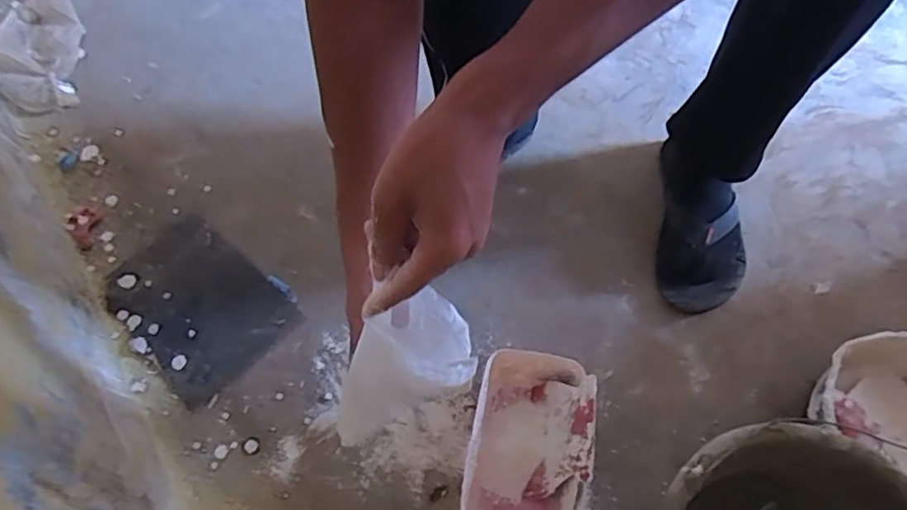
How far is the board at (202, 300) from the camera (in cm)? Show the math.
Endpoints: (141, 247), (249, 368)
True span ≈ 20.4 cm
Apparent span = √((249 - 141)² + (368 - 247)²) = 162 px
Focal length ≈ 600 px
Depth = focal length · true span / apparent span = 600 · 20.4 / 162 = 75.6 cm
